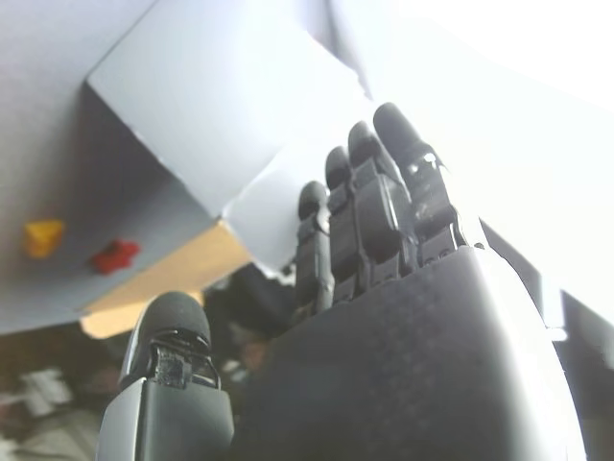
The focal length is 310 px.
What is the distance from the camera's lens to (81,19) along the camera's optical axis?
0.218 m

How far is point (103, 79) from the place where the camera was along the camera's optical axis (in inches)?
9.67

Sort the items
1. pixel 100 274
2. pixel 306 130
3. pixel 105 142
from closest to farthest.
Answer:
pixel 306 130
pixel 105 142
pixel 100 274

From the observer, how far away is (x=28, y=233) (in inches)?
12.31

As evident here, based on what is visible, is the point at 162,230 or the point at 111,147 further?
the point at 162,230

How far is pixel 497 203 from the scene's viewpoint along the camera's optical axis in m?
0.505

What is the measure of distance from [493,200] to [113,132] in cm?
51.7

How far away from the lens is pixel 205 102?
230mm

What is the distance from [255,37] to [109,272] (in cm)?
38.9

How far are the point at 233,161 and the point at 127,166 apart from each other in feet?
0.676

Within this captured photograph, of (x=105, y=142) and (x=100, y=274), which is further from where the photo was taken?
(x=100, y=274)

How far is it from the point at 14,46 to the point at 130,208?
22.7 cm

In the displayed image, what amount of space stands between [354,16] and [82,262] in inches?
18.48

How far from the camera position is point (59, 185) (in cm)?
30.5

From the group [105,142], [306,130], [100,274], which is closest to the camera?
[306,130]

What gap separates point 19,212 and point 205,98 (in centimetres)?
22.7

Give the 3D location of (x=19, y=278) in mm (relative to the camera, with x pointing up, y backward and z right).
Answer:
(-37, -352, -352)

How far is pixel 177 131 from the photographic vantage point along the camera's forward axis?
0.756 ft

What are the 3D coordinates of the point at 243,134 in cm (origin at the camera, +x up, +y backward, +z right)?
(7.8, -22.4, -6.0)

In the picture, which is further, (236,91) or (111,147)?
(111,147)

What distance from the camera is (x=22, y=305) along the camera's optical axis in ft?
1.272

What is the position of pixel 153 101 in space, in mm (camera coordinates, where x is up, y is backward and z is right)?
(108, -237, -131)

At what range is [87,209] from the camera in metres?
0.355
